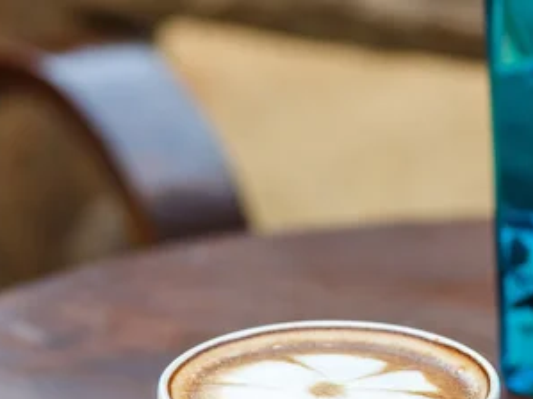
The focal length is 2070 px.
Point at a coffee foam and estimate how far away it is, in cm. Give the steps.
Location: (330, 385)
Edge pixels: (170, 385), (487, 385)
Span in pixels = 487 - 170 = 317 px
Actual span ~ 9.1 cm
Depth = focal length * actual span / span in pixels = 2070 * 9.1 / 317 = 59.4 cm
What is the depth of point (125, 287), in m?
0.882
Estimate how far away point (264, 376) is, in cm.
59.9
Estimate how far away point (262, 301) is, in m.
0.868
